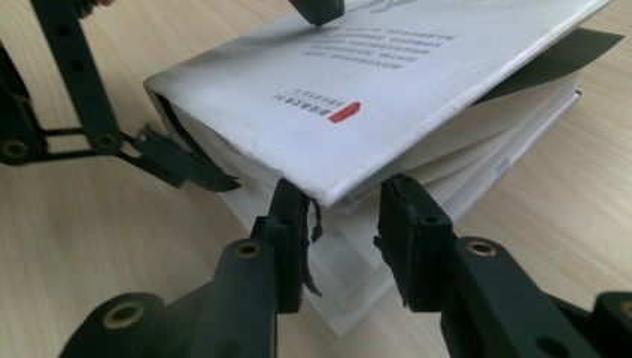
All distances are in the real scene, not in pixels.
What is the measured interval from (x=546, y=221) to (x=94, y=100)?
0.200 meters

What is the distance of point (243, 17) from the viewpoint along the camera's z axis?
0.868ft

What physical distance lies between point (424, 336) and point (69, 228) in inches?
6.68

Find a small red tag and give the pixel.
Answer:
(343, 112)

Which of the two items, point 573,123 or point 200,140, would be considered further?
point 573,123

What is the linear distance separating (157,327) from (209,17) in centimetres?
27.2

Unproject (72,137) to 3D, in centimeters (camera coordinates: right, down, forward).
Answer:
(-14.3, -2.4, 18.9)

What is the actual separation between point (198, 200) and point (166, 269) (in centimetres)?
3.7

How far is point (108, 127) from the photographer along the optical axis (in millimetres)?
111

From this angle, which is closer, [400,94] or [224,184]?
[400,94]

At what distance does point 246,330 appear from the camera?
0.048 m

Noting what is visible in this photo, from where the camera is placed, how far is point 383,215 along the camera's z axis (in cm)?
9.3

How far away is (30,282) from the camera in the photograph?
0.141 metres

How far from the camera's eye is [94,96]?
0.106m

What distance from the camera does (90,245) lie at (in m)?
0.151

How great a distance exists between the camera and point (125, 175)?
17.4 centimetres

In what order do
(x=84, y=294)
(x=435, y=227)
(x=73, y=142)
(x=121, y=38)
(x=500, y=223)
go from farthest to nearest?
(x=121, y=38) > (x=73, y=142) > (x=500, y=223) > (x=84, y=294) > (x=435, y=227)

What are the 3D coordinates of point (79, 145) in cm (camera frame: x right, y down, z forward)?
(-13.7, -1.9, 18.6)
